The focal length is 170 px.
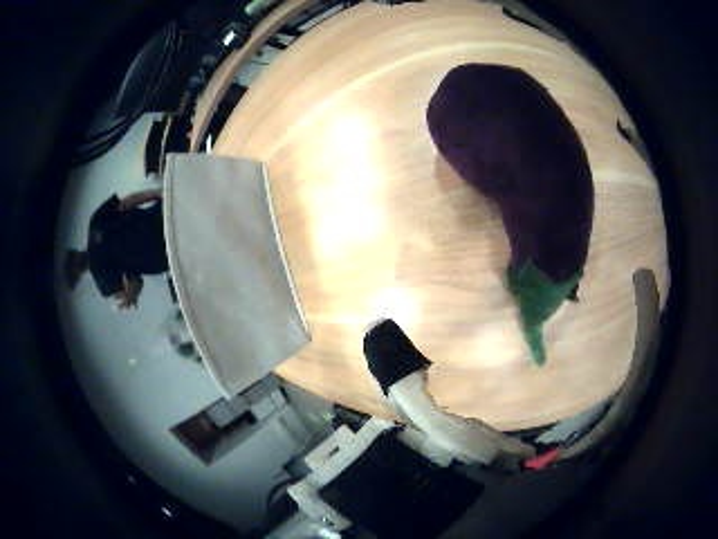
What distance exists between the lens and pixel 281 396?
2.48 metres

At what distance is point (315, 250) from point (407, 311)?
0.13 meters

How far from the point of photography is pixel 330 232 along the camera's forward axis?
0.20 metres

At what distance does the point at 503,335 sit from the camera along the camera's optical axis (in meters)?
0.12

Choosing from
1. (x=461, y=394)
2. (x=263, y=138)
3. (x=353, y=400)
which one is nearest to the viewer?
(x=461, y=394)

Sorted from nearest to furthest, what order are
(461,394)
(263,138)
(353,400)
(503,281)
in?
1. (503,281)
2. (461,394)
3. (263,138)
4. (353,400)

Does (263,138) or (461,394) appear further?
(263,138)

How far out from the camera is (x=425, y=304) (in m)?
0.16

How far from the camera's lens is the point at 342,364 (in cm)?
24.7

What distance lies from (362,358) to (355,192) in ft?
0.70

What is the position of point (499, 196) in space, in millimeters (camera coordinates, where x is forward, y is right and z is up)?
(77, 84, 41)

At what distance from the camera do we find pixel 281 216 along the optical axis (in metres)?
0.24

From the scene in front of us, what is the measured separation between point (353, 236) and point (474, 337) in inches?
6.46

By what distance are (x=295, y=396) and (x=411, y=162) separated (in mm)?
3430

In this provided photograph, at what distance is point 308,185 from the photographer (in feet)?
0.65

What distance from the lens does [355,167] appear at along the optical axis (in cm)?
16.2

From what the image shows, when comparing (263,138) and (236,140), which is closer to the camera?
(263,138)

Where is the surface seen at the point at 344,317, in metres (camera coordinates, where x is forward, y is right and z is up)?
(0.218, -0.017, -0.069)

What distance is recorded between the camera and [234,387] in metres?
0.15

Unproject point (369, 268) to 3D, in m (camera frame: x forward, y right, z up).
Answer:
(0.182, 0.012, -0.003)

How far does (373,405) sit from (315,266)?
10.03 inches

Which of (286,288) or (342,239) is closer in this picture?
(342,239)

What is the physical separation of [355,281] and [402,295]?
0.185 feet
